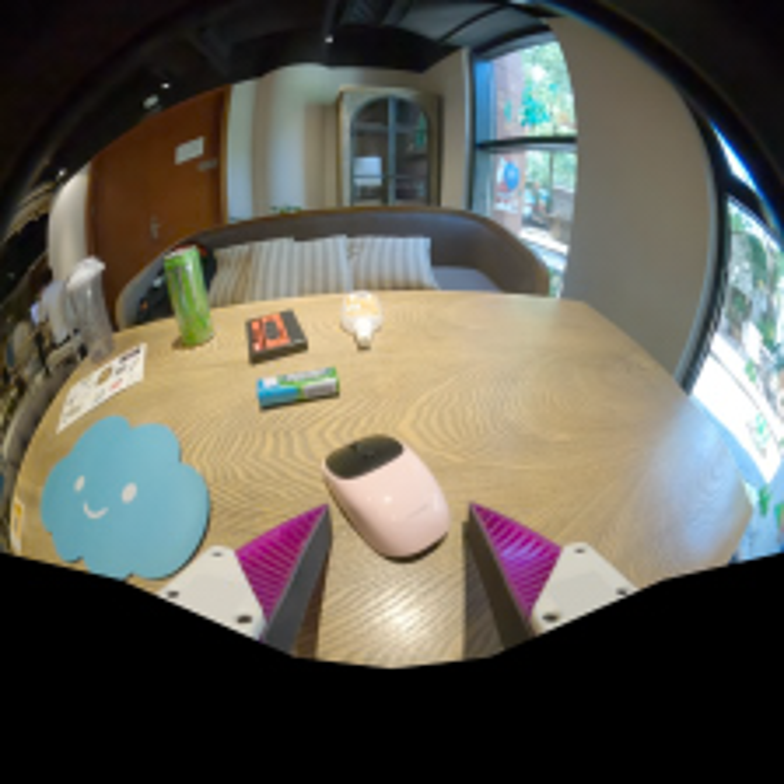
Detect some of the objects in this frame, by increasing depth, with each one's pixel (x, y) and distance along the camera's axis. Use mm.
- pink computer mouse: [379, 481], 195 mm
- blue and green battery: [281, 390], 288 mm
- green can: [183, 271], 331 mm
- clear plastic bottle: [362, 316], 414 mm
- striped pillow: [306, 267], 1097 mm
- striped pillow: [229, 285], 1102 mm
- striped pillow: [379, 264], 1121 mm
- brown sofa: [470, 250], 1298 mm

